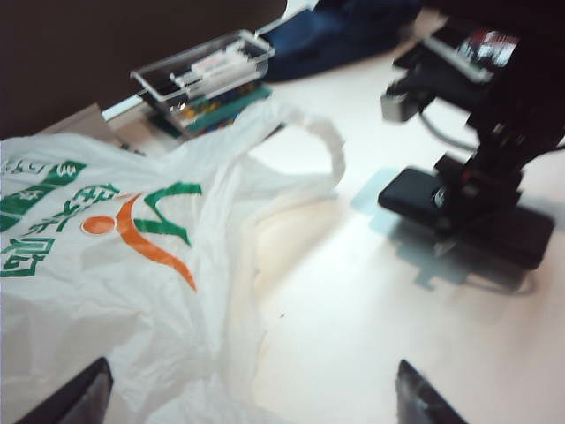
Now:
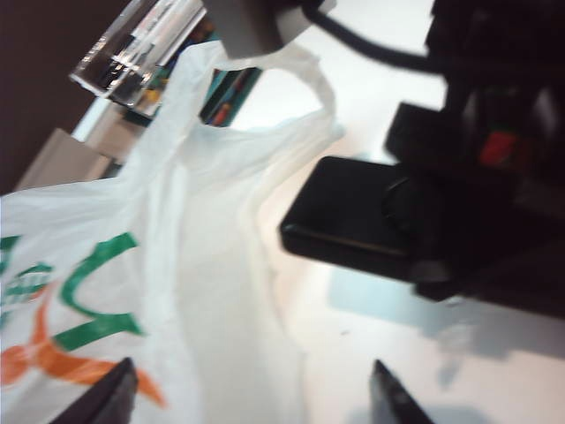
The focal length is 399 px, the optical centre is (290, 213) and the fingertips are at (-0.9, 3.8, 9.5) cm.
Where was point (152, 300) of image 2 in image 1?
[201, 229]
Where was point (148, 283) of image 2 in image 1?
[202, 219]
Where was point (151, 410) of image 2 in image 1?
[187, 288]
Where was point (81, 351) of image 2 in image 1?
[148, 235]
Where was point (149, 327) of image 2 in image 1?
[194, 242]
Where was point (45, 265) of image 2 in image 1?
[113, 187]
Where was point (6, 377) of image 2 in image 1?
[96, 230]
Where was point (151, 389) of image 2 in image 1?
[188, 277]
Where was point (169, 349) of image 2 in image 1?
[207, 260]
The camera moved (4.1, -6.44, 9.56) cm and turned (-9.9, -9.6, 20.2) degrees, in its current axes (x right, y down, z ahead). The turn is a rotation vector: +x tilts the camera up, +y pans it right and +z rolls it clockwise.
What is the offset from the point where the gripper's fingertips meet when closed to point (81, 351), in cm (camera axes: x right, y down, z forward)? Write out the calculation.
In image 1: (148, 235)
Lens distortion: small
Without the rotation = (148, 235) rotated by (9.9, 9.6, -20.2) degrees = (223, 202)
Disparity in y = 202 - 351 = -149 px
Pixels from centre = 202 - 213 = -11 px
Depth = (focal length * move down - pixels from centre * move ahead) / disparity = (399 * (-6.44) - (-11) * 9.56) / (-149) = (-2569.56 - (-105.16)) / (-149) = -2464.4 / (-149) = 16.5 cm
Right of the camera = (x - centre x) * depth / focal length = (81 - 290) * 16.5 / 399 = -8.6 cm
Down from the camera = (y - centre y) * depth / focal length = (351 - 213) * 16.5 / 399 = 5.7 cm
From the fingertips = (right, down, depth) - fingertips = (-8.6, 5.7, 16.5) - (-0.9, 3.8, 9.5) = (-7.7, 1.9, 7.0) cm
Between the fingers? no
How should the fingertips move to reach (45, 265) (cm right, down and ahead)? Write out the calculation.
In image 1: (113, 187)
Lens distortion: small
Without the rotation = (113, 187) rotated by (9.9, 9.6, -20.2) degrees = (175, 171)
Disparity in x = 175 - 45 = 130 px
Pixels from centre = 175 - 290 = -115 px
Depth = (focal length * move right - pixels from centre * move ahead) / disparity = (399 * 4.1 - (-115) * 9.56) / 130 = (1635.9 - (-1099.4)) / 130 = 2735.3 / 130 = 21.0 cm
Right of the camera ≈ -12.7 cm
Down from the camera ≈ 2.7 cm
From the fingertips = (right, down, depth) - fingertips = (-12.7, 2.7, 21.0) - (-0.9, 3.8, 9.5) = (-11.8, -1.1, 11.5) cm
Between the fingers? no
